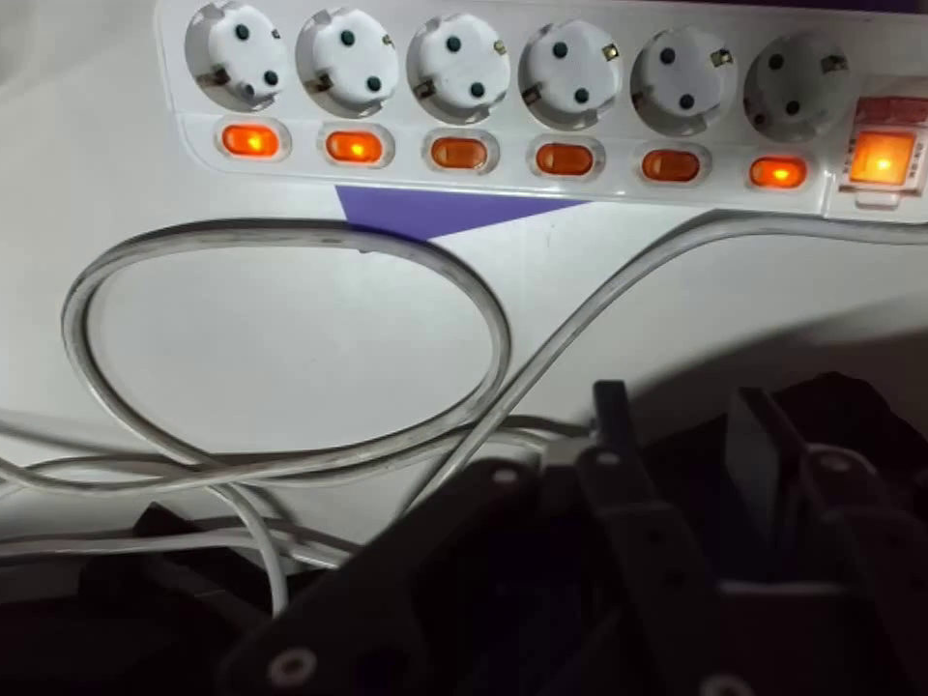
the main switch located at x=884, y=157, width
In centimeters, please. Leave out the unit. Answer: 2.3
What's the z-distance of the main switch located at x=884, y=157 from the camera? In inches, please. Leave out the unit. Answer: 10.7
